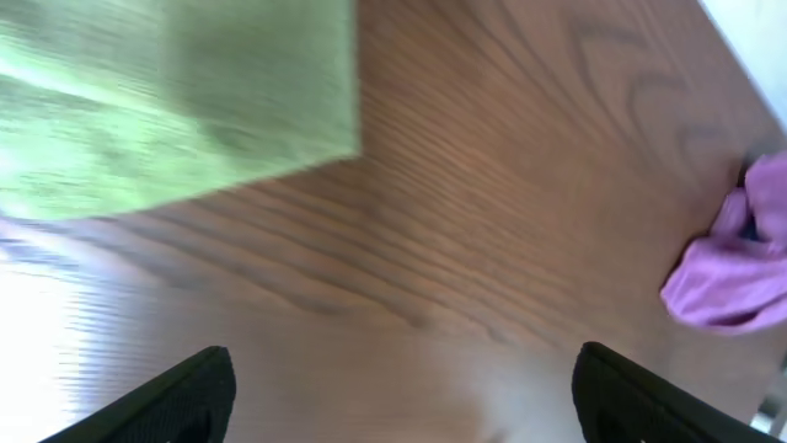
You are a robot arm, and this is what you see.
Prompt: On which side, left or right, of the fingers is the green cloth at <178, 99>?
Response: left

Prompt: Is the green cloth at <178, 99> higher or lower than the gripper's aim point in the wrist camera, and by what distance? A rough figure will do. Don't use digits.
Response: forty-two millimetres up

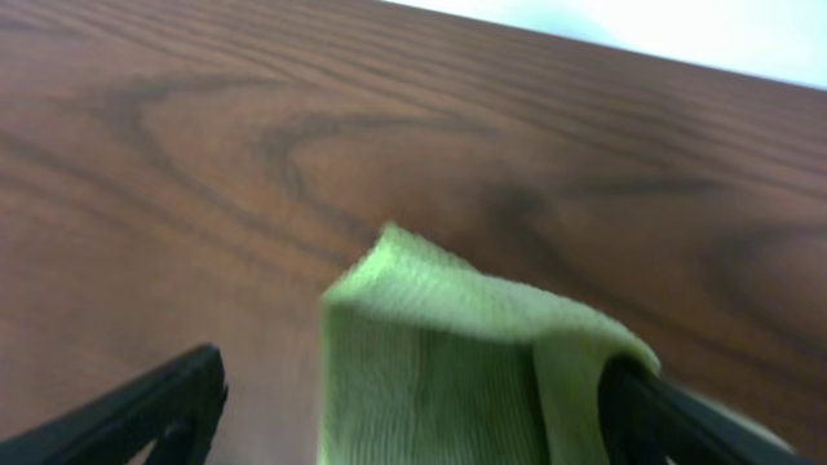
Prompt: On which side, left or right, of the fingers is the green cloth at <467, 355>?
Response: right

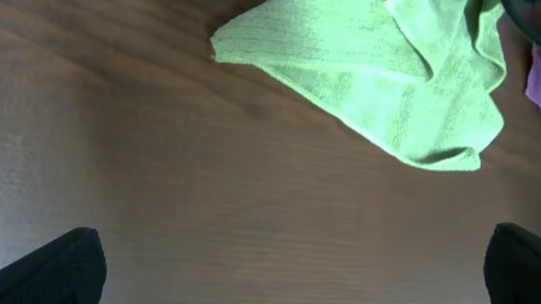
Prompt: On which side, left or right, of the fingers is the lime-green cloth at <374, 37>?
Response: right

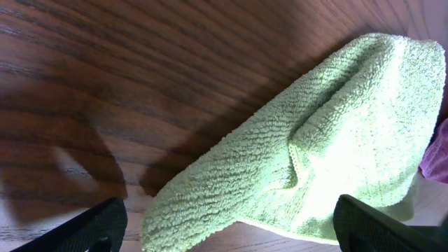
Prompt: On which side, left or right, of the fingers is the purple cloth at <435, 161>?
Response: right

